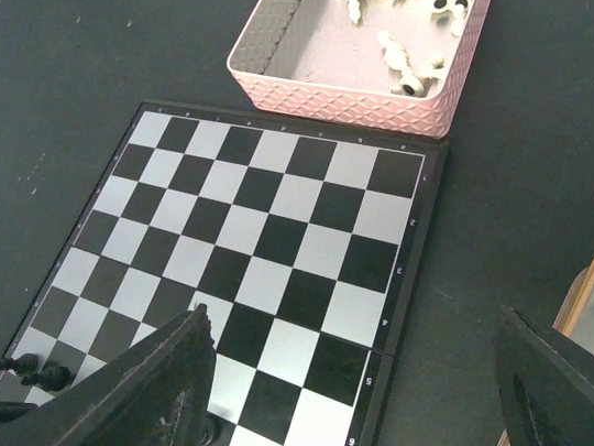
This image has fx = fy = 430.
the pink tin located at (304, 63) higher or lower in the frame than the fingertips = higher
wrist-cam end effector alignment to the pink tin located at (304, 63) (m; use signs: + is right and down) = (-0.039, -0.002)
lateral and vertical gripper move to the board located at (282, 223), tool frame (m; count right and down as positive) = (-0.046, 0.082)
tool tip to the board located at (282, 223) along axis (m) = 0.182
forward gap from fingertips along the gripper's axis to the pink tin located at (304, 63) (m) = 0.308
